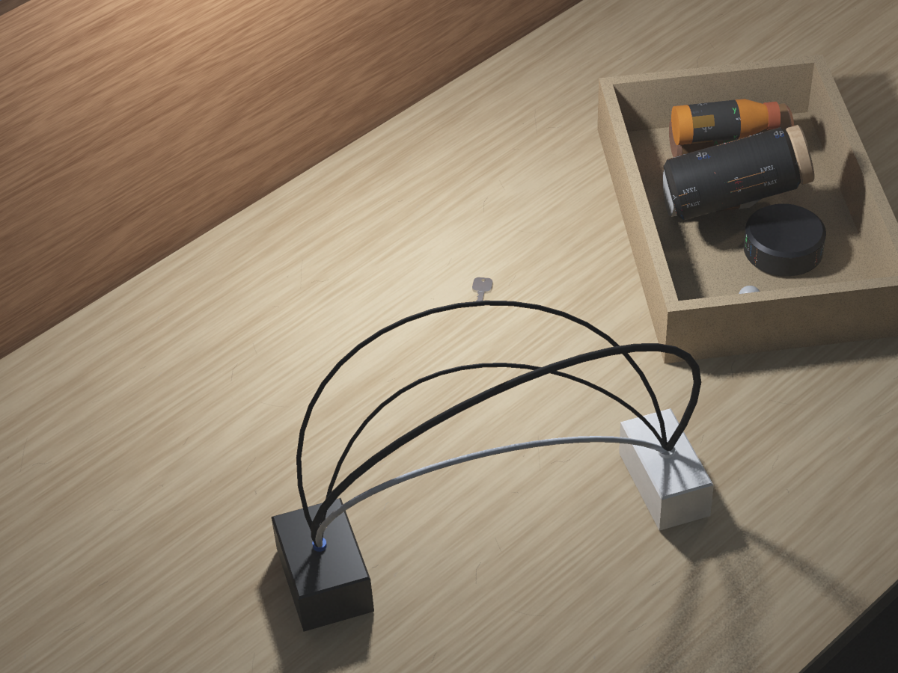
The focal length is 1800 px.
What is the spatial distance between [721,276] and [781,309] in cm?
13.0

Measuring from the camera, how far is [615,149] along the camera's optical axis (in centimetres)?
198.6

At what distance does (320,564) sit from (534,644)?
204mm

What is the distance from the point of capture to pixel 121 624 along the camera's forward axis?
5.366ft

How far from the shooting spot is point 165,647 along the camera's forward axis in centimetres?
161.6

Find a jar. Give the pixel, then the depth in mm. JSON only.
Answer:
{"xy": [738, 171], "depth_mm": 1872}

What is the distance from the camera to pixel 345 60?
2025mm

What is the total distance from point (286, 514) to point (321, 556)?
0.199 ft

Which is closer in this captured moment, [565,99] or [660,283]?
[660,283]

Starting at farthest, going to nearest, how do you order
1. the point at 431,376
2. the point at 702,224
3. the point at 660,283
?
1. the point at 702,224
2. the point at 660,283
3. the point at 431,376

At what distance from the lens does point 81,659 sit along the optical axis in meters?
1.610

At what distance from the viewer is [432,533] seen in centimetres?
169.4

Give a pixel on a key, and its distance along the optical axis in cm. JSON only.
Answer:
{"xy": [482, 286], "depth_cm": 191.9}

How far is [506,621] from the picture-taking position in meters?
1.621

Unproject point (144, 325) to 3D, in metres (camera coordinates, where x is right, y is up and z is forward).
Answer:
(-0.323, 0.011, 1.902)

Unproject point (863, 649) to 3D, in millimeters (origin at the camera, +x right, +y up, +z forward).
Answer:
(611, -462, 2653)

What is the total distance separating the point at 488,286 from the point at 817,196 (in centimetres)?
39.0

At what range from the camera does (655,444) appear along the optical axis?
5.464ft

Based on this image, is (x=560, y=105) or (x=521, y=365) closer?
(x=521, y=365)
